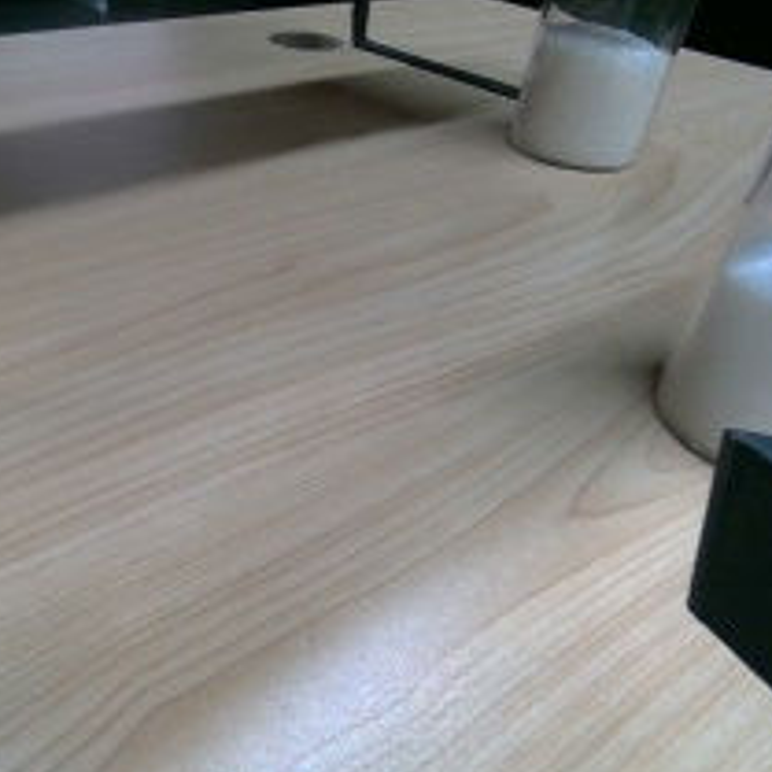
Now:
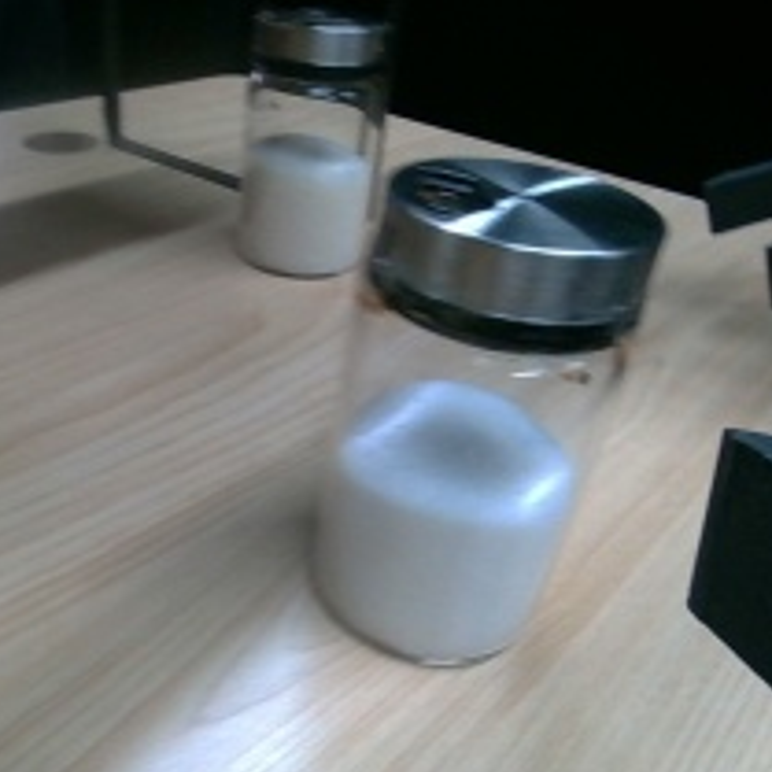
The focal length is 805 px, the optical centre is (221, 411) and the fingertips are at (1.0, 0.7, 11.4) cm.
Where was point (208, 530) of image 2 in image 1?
[546, 364]
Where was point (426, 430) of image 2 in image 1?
out of view
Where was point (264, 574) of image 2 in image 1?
[610, 407]
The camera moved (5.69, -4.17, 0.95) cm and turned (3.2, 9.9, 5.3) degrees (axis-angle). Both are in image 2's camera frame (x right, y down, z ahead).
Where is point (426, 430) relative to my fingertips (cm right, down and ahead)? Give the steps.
Match in image 1: out of view, so can't triangulate
Estimated depth: about 19.1 cm
Right of the camera = (x - centre x) * depth / focal length = (426 - 221) * 19.1 / 805 = 4.9 cm
Down from the camera = (y - centre y) * depth / focal length = (430 - 411) * 19.1 / 805 = 0.5 cm
From the fingertips = (right, down, depth) - fingertips = (4.9, 0.5, 19.1) - (1.0, 0.7, 11.4) = (3.9, -0.2, 7.7) cm
Between the fingers? no
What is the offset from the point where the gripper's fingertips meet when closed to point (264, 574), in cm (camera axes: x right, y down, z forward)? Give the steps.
Match in image 1: (610, 407)
Lens distortion: small
Corrected for the turn = (610, 407) rotated by (-3.2, -9.9, -5.3) degrees = (451, 423)
Disparity in x = 451 - 264 = 187 px
Pixels from centre = 451 - 221 = 230 px
Depth = (focal length * move right - pixels from centre * move ahead) / disparity = (805 * 5.69 - 230 * 0.95) / 187 = (4580.45 - 218.5) / 187 = 4361.95 / 187 = 23.3 cm
Right of the camera = (x - centre x) * depth / focal length = (264 - 221) * 23.3 / 805 = 1.2 cm
Down from the camera = (y - centre y) * depth / focal length = (574 - 411) * 23.3 / 805 = 4.7 cm
From the fingertips = (right, down, depth) - fingertips = (1.2, 4.7, 23.3) - (1.0, 0.7, 11.4) = (0.2, 4.0, 11.9) cm
Between the fingers? no
